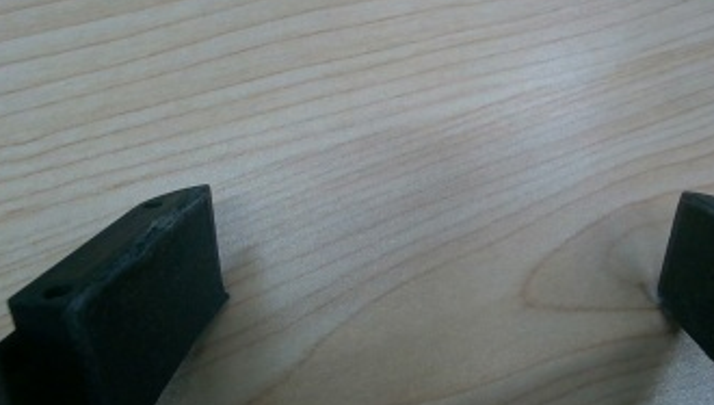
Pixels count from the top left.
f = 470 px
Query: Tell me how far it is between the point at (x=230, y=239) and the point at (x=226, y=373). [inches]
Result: 1.1 in
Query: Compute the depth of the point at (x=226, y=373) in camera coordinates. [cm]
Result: 9.3 cm
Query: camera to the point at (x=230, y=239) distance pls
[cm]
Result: 10.4 cm
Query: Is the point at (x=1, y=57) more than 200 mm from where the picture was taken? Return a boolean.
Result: false
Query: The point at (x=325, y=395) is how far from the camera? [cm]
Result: 8.9 cm
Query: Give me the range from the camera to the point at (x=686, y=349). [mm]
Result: 87 mm
